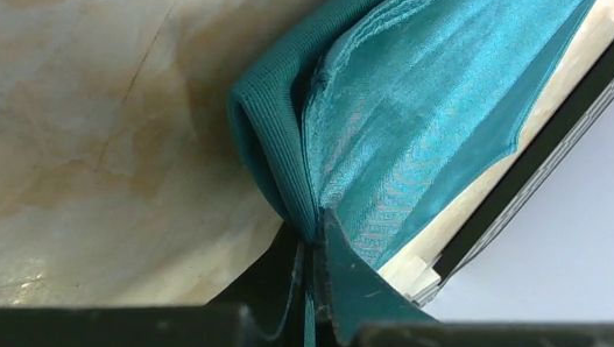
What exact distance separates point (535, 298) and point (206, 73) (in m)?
0.834

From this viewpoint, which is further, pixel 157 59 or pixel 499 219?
pixel 499 219

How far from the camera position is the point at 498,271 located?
32.66 inches

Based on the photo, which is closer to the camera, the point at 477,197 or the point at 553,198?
the point at 477,197

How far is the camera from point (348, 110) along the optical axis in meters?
0.136

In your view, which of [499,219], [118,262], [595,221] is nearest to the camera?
[118,262]

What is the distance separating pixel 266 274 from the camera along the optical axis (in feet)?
0.310

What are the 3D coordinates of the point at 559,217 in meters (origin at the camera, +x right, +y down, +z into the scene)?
(0.393, 0.068, 0.777)

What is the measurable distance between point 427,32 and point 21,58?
4.13 inches

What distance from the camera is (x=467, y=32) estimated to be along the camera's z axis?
158 mm

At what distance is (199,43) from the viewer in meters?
0.086

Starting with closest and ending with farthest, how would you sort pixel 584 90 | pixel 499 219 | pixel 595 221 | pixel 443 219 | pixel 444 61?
1. pixel 444 61
2. pixel 443 219
3. pixel 584 90
4. pixel 499 219
5. pixel 595 221

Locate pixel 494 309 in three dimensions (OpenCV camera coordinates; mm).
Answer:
(310, 224, 835)

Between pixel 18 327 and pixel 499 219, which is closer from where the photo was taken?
pixel 18 327

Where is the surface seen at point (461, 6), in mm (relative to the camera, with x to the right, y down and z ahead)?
(45, -48, 142)

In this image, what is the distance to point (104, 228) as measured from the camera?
101 millimetres

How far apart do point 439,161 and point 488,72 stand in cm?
4.3

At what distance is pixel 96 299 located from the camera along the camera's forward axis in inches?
4.57

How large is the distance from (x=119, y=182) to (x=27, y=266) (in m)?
0.022

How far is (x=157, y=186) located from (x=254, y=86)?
0.030m

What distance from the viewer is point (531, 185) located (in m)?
0.599

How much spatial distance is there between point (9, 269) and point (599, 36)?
1.408 ft

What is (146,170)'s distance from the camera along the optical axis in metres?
0.098
